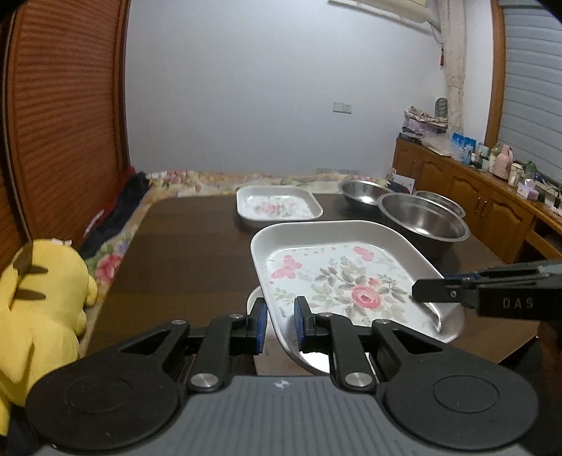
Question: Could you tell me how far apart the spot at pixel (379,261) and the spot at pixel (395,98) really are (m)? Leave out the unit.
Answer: 2.3

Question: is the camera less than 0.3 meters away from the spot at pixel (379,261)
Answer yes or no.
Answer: yes

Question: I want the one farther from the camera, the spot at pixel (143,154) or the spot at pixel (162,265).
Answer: spot at pixel (143,154)

